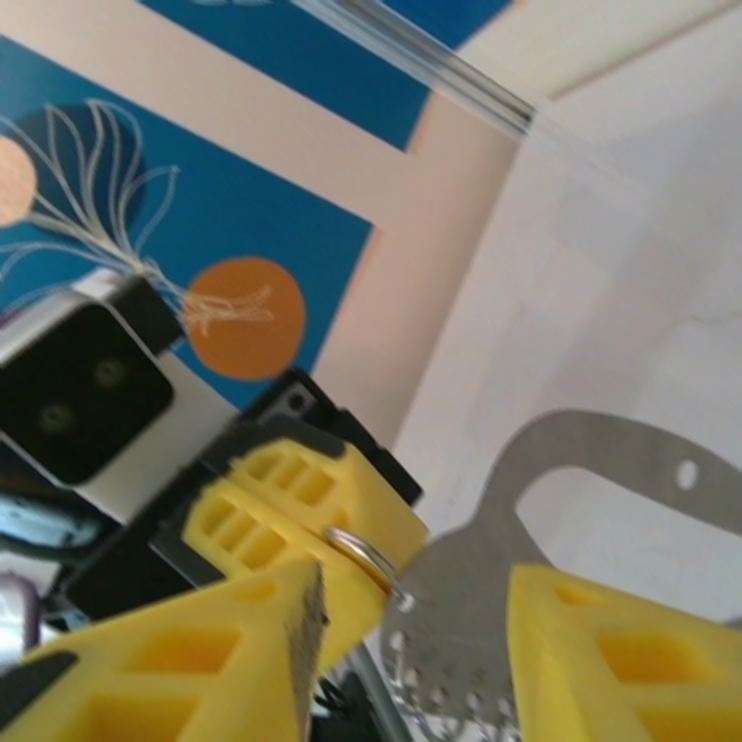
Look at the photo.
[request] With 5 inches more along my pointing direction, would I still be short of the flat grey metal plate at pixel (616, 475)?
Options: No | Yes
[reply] Yes
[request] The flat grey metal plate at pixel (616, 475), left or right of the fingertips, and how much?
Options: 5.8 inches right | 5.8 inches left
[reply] 5.8 inches right
